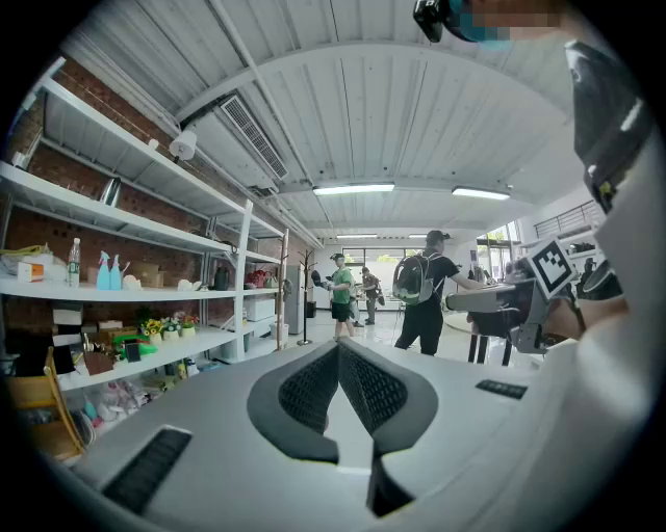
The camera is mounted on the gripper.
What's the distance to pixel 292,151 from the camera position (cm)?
182.4 centimeters
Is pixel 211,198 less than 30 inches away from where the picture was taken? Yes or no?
no
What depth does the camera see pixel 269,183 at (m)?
2.027 meters
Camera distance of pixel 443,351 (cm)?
216.4 centimeters
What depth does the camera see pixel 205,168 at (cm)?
141.1 centimeters
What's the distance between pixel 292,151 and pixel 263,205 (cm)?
113.9 centimeters
